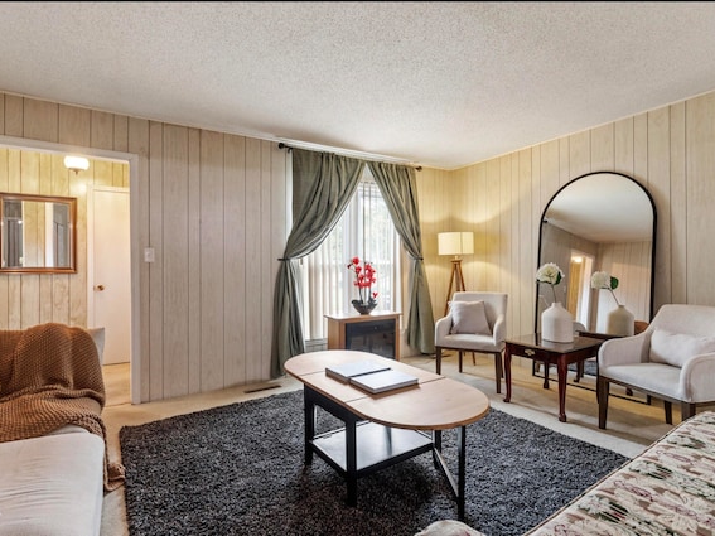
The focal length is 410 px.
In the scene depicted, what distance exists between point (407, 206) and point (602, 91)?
87.8 inches

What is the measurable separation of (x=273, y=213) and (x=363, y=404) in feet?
8.07

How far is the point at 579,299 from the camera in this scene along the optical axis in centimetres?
358

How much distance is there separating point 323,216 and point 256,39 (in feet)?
6.69

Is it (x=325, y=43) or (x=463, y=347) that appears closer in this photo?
(x=325, y=43)

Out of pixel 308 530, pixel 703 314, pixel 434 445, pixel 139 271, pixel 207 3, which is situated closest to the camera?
pixel 207 3

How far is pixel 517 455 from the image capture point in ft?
7.49

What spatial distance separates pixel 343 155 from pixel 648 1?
3.85 metres

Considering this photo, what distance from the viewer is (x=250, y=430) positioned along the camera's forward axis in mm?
2680

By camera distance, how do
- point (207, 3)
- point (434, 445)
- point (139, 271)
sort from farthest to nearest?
point (139, 271), point (434, 445), point (207, 3)

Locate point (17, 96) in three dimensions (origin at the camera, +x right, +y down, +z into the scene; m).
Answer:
(-2.37, -1.20, 2.88)

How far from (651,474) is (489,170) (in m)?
3.69

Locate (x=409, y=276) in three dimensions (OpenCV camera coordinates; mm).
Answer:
(608, 103, 4777)

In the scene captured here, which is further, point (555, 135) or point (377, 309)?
point (377, 309)

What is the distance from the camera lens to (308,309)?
4.20 meters

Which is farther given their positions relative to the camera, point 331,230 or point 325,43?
point 331,230

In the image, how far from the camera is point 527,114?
3225mm

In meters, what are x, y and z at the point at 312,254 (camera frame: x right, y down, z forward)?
(-0.46, -0.14, 4.21)

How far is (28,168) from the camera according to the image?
13.4 feet

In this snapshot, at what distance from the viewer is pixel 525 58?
2361mm

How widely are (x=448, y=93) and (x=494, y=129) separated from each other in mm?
924

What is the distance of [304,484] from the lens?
204cm

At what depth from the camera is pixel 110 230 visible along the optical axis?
4591 mm
